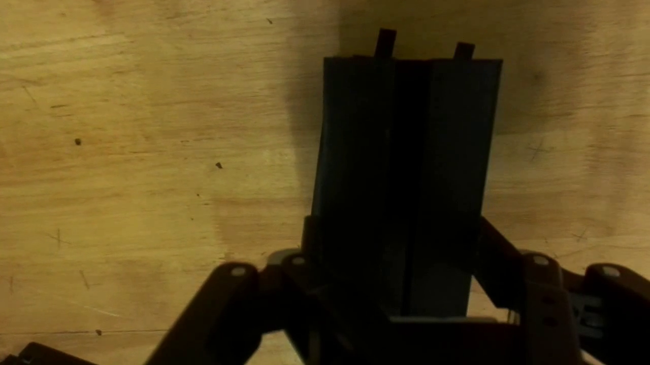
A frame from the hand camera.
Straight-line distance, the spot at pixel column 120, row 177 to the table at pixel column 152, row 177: 2.2 cm.
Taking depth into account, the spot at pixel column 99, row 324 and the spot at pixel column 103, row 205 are 11.5 cm apart.
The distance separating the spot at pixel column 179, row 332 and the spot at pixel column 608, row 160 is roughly 25.7 cm.
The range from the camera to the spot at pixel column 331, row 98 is 14.1 cm.
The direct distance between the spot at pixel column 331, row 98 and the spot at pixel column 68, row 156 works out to 20.4 cm.
